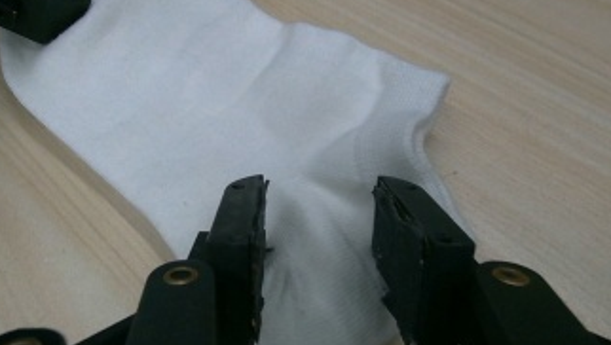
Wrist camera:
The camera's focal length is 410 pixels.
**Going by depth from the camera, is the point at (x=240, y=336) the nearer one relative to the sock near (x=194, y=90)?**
yes

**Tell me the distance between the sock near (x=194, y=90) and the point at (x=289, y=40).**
3.5 centimetres

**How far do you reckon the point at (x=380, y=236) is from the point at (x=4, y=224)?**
11.7 centimetres or so.

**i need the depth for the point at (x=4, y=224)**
Roughly 12.4 centimetres.

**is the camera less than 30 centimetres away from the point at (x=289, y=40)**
yes

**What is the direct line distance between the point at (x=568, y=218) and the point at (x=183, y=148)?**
I get 11.0 centimetres.

